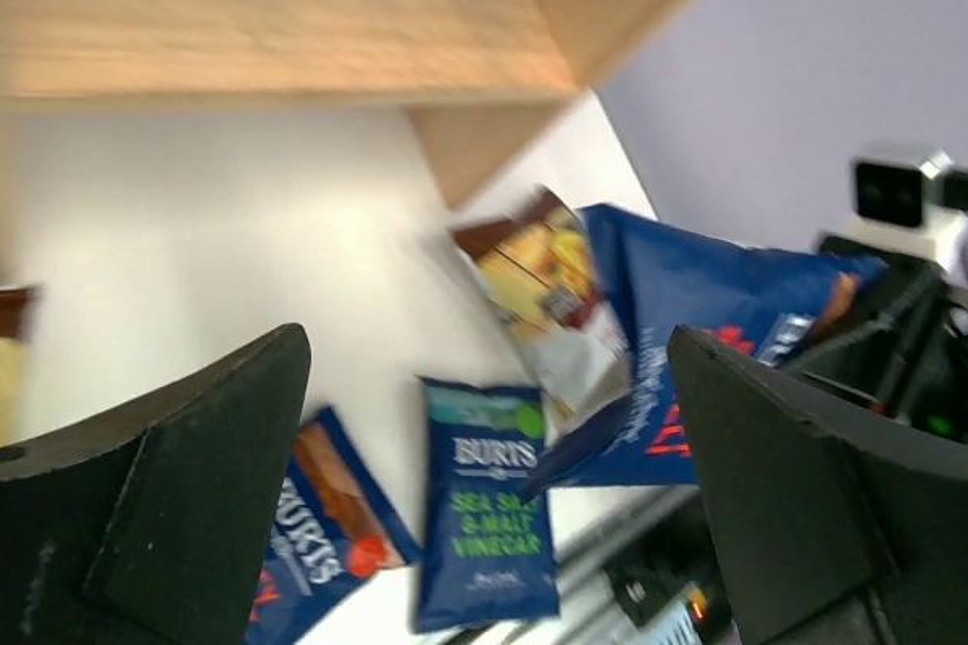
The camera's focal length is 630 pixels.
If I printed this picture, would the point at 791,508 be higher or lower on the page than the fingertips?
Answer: The point at 791,508 is lower in the picture.
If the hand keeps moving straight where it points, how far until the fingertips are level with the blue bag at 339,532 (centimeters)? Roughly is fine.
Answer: 6 centimeters forward.
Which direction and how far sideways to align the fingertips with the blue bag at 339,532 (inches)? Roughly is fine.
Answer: Around 4 inches left.
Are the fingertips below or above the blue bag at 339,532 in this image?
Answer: In the image, the fingertips are above the blue bag at 339,532.
